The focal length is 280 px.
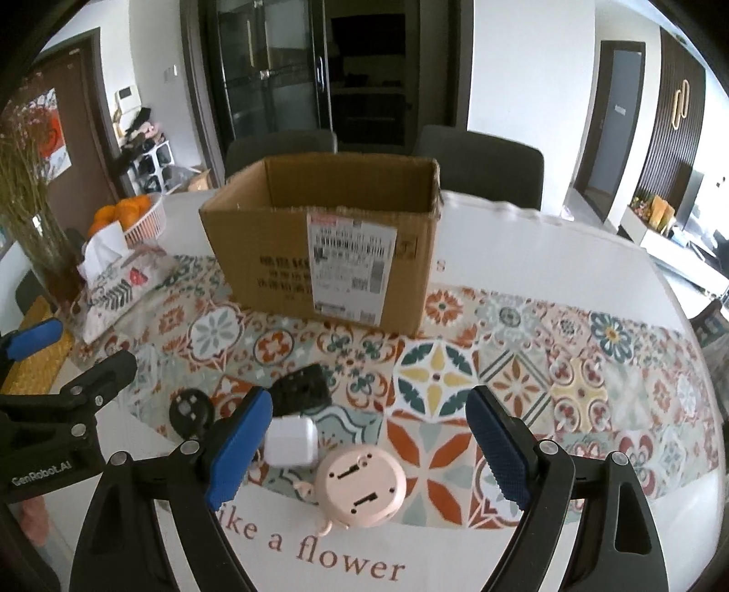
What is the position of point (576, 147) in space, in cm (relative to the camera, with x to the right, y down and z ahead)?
(104.0, -83.4, 92.9)

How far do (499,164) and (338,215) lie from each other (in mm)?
641

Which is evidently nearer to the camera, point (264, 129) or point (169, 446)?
point (169, 446)

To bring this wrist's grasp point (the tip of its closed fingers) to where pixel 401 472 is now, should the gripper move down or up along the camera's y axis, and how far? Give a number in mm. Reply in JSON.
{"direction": "down", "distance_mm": 87}

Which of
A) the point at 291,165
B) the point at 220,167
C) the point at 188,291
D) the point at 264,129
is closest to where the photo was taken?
the point at 291,165

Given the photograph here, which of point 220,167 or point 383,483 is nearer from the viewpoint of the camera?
point 383,483

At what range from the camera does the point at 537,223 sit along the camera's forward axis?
0.484 metres

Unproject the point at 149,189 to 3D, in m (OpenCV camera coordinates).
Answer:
(-1.542, -0.878, 1.384)

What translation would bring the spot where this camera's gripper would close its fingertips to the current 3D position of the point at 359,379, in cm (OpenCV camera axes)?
(-1.0, 3.0, 15.2)

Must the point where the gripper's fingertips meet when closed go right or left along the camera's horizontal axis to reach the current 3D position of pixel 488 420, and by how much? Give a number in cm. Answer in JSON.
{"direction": "right", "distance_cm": 4.2}

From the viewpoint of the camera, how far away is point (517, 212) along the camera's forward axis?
50.9 centimetres

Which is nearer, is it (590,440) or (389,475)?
(389,475)

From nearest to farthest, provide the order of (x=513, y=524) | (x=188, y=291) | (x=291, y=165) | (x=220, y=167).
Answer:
1. (x=513, y=524)
2. (x=291, y=165)
3. (x=188, y=291)
4. (x=220, y=167)

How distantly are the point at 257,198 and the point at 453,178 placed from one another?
1.804ft

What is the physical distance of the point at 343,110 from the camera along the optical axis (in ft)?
5.826

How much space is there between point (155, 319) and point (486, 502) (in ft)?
1.592

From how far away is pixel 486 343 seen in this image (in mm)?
304

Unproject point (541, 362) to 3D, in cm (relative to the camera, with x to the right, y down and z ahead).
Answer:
(20.2, 5.7, 28.2)

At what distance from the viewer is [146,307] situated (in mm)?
362

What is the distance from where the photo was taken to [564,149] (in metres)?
0.962

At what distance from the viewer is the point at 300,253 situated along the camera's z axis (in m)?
0.246

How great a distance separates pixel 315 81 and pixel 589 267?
148.9 cm

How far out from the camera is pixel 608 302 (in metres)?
0.340

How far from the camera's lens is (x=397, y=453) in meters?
0.230

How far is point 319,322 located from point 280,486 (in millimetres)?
189

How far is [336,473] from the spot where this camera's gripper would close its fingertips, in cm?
10.6

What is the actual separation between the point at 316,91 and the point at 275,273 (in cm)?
141.1
